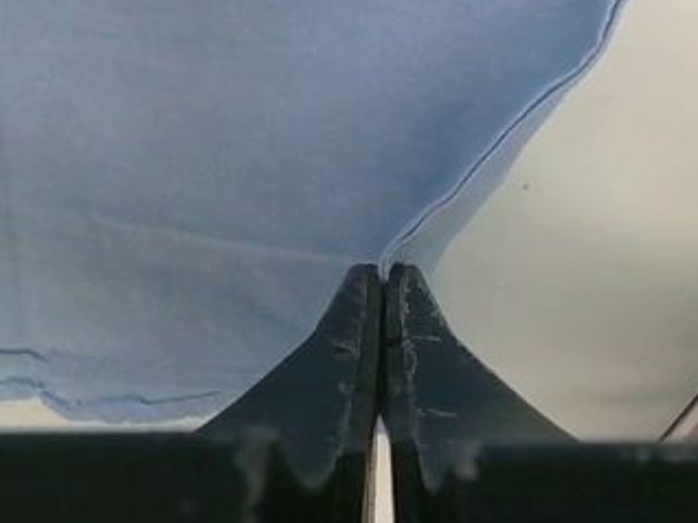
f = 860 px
[request] From the camera, how far is pixel <644, 416> in cm?
[reply] ~21 centimetres
[request] From the camera, how far is pixel <363, 313> in cm?
[reply] ~12 centimetres
[request] From the camera, how far is pixel <62, 412> in cm?
[reply] ~23 centimetres
